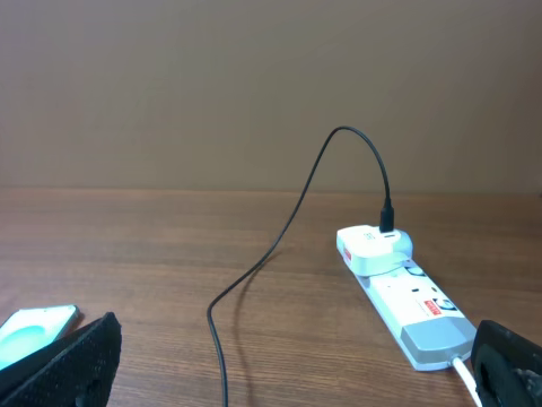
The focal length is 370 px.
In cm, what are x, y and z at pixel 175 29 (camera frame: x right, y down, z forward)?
(-14.5, -26.5, 56.8)

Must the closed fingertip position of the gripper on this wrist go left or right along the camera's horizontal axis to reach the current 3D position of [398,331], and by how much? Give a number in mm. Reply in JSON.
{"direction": "right", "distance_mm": 106}

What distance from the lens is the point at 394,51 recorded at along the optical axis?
51.9cm

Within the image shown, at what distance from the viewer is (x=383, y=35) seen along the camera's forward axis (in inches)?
20.17

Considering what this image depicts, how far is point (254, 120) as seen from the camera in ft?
1.99

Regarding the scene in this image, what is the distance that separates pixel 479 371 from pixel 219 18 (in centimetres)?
57.2

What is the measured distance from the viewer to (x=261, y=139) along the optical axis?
619mm

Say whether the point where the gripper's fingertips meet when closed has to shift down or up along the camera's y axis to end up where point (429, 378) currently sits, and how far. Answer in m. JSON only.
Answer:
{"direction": "down", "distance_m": 0.106}

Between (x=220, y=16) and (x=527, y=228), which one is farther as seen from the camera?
(x=220, y=16)

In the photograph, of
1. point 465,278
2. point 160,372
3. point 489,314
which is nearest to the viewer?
point 160,372

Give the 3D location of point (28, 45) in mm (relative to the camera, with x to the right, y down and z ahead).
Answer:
(-397, -259, 626)

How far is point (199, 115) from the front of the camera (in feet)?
2.04

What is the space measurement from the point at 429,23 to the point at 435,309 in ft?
1.30

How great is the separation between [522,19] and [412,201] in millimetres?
291

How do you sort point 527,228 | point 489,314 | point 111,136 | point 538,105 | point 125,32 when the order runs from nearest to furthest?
point 489,314, point 527,228, point 538,105, point 125,32, point 111,136

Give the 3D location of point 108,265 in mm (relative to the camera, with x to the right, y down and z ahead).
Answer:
(-204, 78, 477)

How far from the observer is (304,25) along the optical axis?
0.53 metres

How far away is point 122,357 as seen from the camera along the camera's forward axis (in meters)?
0.34

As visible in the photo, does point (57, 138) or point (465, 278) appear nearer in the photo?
point (465, 278)

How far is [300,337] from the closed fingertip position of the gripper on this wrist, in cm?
26.0

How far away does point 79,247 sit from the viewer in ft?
1.72

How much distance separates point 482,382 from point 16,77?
797mm

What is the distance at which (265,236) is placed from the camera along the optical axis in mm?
510

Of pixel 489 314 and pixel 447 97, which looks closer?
pixel 489 314

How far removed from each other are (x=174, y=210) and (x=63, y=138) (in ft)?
0.90

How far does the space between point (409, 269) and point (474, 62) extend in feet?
1.10

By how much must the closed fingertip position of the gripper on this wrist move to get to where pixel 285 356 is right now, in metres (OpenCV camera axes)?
(0.006, 0.099, 0.225)
